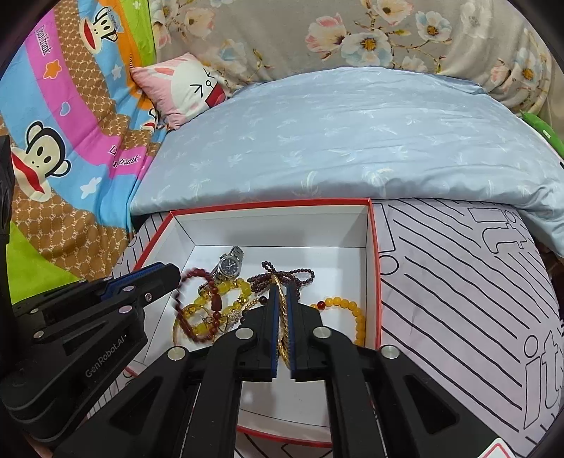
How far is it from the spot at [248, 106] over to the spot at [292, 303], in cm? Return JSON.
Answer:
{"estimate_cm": 69.4}
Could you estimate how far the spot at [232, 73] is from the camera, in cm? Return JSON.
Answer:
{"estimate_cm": 78.4}
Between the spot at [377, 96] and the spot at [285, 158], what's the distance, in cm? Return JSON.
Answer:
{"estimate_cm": 41.4}
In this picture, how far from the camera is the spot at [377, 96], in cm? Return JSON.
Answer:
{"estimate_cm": 47.6}
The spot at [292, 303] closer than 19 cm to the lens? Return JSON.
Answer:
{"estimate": true}
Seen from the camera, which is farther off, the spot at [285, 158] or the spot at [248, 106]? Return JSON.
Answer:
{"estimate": "spot at [248, 106]"}
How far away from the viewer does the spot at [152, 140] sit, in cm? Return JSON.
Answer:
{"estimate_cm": 53.7}
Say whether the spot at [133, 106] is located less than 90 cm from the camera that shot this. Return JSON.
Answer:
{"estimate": true}
